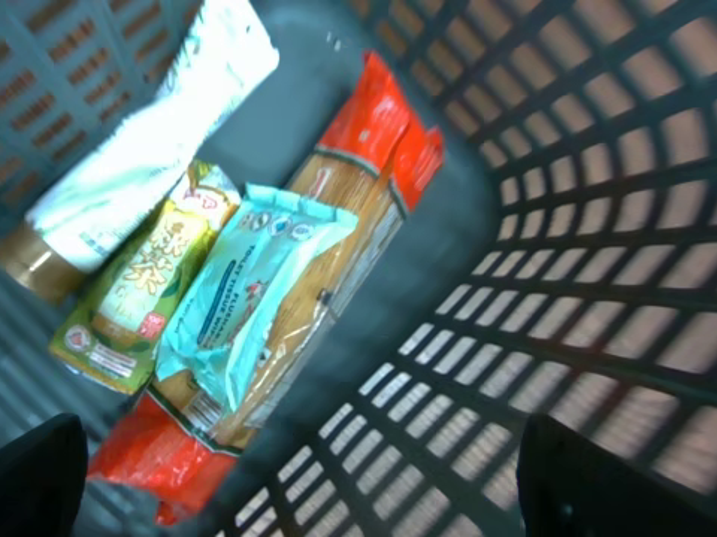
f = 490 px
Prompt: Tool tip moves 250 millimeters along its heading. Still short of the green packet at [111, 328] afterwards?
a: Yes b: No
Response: b

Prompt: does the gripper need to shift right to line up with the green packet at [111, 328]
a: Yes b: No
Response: b

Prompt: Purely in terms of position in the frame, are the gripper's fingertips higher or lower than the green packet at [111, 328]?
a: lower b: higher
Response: a

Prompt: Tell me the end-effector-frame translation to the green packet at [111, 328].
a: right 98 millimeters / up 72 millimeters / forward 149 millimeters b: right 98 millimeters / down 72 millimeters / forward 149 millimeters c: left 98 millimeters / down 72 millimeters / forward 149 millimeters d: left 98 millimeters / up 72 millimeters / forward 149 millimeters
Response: c

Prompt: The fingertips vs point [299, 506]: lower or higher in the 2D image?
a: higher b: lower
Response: a

